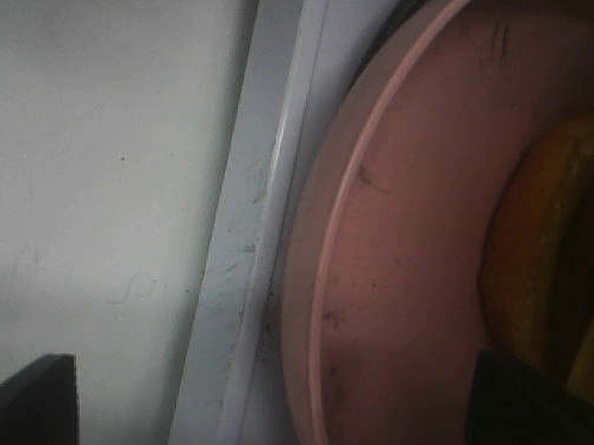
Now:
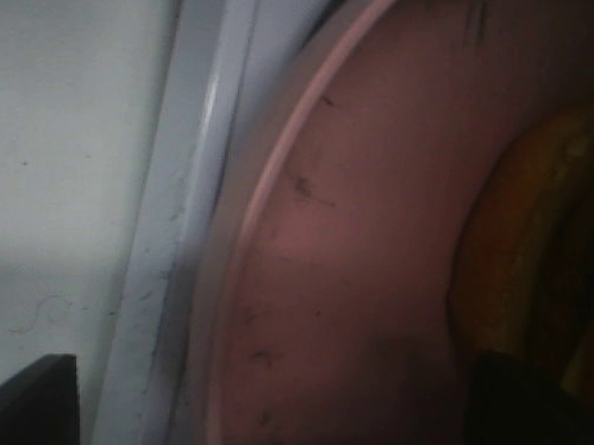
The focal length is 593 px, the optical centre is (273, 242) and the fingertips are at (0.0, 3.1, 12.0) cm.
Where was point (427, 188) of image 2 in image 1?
[466, 179]
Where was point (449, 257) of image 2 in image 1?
[484, 241]
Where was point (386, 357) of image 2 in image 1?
[431, 327]
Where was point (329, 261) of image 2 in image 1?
[385, 240]
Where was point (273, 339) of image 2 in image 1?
[339, 304]
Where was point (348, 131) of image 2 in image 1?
[401, 132]
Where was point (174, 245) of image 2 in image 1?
[257, 224]
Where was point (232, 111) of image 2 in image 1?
[304, 112]
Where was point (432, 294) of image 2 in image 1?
[467, 273]
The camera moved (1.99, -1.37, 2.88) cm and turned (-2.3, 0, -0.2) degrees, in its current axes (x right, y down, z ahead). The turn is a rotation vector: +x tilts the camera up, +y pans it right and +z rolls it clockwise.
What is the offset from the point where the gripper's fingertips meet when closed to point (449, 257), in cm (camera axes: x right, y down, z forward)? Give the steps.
Match in image 1: (484, 241)
Lens distortion: small
Without the rotation = (484, 241) rotated by (2.3, 0, 0.2) degrees = (484, 218)
Disparity in y = 218 - 257 = -39 px
Pixels from centre = 218 - 242 = -24 px
Depth = (focal length × move down - pixels from centre × move ahead) / disparity = (593 × (-1.37) - (-24) × 2.88) / (-39) = (-812.41 - (-69.12)) / (-39) = -743.29 / (-39) = 19.1 cm
Right of the camera = (x - centre x) × depth / focal length = (449 - 273) × 19.1 / 593 = 5.7 cm
Down from the camera = (y - centre y) × depth / focal length = (257 - 242) × 19.1 / 593 = 0.5 cm
Offset = (right, down, depth) - fingertips = (5.7, 0.5, 19.1) - (0.0, 3.1, 12.0) = (5.7, -2.6, 7.1) cm
Between the fingers? no
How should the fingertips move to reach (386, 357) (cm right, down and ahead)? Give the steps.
Match in image 1: (431, 327)
Lens distortion: small
Without the rotation = (431, 327) rotated by (2.3, 0, 0.2) degrees = (430, 303)
Disparity in y = 303 - 357 = -54 px
Pixels from centre = 303 - 242 = 61 px
Depth = (focal length × move down - pixels from centre × move ahead) / disparity = (593 × (-1.37) - 61 × 2.88) / (-54) = (-812.41 - 175.68) / (-54) = -988.09 / (-54) = 18.3 cm
Right of the camera = (x - centre x) × depth / focal length = (386 - 273) × 18.3 / 593 = 3.5 cm
Down from the camera = (y - centre y) × depth / focal length = (357 - 242) × 18.3 / 593 = 3.5 cm
Offset = (right, down, depth) - fingertips = (3.5, 3.5, 18.3) - (0.0, 3.1, 12.0) = (3.5, 0.4, 6.3) cm
Between the fingers? no
